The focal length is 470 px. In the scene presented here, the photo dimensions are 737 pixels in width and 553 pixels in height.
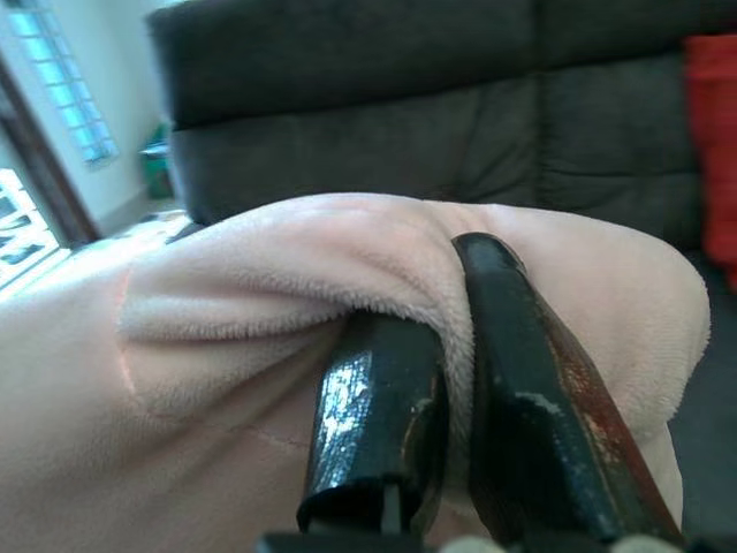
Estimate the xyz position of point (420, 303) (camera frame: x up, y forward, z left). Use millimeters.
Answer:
(-5, 63, -7)

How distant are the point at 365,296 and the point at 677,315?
0.061 meters

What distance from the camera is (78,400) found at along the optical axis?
7.7 cm

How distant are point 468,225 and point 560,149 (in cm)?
80.3

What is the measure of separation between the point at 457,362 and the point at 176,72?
94.9cm

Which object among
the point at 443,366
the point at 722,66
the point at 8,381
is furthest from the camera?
the point at 722,66

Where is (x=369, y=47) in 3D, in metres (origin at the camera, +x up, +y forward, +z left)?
(0.376, 0.791, -0.004)

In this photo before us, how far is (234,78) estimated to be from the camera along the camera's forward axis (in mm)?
833

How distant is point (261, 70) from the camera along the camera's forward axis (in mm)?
820

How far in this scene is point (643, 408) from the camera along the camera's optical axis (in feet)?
0.247

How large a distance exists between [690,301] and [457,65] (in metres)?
0.804

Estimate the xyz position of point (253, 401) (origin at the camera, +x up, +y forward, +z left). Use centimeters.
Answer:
(-2.2, 7.6, 1.9)

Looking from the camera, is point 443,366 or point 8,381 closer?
point 443,366

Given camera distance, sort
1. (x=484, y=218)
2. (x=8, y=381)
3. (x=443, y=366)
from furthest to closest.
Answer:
(x=484, y=218), (x=8, y=381), (x=443, y=366)

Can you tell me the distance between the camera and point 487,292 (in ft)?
0.221

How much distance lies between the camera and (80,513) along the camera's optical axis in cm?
7.9

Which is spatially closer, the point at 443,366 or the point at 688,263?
the point at 443,366

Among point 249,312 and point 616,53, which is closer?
point 249,312

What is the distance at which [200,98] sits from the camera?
0.862m

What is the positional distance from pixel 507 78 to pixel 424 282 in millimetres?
861

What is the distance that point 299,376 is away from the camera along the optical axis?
74 mm

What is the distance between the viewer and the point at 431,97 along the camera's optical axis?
0.830 metres

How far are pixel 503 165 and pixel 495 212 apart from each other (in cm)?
76.6
